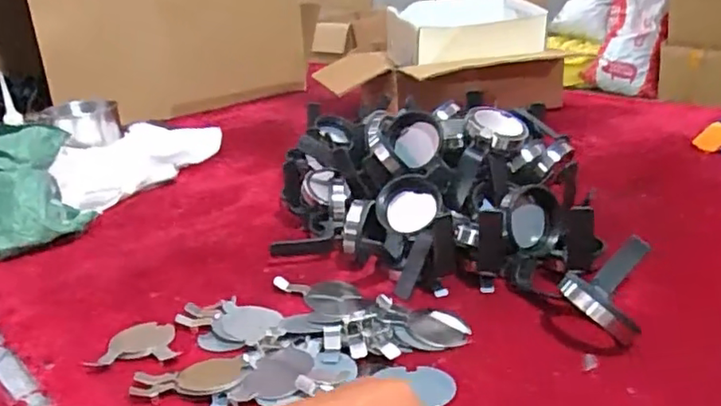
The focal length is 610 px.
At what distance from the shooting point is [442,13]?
1338 millimetres

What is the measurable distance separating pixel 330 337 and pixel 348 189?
0.871ft

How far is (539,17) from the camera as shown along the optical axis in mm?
1217

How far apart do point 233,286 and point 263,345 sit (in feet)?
0.452

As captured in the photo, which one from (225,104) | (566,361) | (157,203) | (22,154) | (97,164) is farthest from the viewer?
(225,104)

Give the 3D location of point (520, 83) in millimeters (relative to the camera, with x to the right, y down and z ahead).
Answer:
(333, -250, 1272)

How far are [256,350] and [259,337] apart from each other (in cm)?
2.1

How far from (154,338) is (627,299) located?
45.4 centimetres

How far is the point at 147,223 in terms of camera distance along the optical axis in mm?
877

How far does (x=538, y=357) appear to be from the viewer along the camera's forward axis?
51.8cm

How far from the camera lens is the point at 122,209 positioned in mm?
909

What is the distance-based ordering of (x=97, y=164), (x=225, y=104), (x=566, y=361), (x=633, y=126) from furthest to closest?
(x=225, y=104)
(x=633, y=126)
(x=97, y=164)
(x=566, y=361)

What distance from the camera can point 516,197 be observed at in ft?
2.094

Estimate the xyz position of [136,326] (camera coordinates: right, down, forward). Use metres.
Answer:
(-0.218, 0.120, 0.594)

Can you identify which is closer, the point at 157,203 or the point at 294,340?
the point at 294,340

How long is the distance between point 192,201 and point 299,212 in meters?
0.220

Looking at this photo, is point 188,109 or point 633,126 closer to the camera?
point 633,126

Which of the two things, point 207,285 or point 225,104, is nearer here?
point 207,285

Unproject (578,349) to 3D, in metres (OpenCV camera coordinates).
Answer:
(0.186, 0.124, 0.519)

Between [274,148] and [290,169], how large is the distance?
25.4cm

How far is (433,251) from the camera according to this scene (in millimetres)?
626

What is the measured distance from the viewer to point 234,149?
117.0cm

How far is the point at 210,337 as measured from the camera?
0.563 m
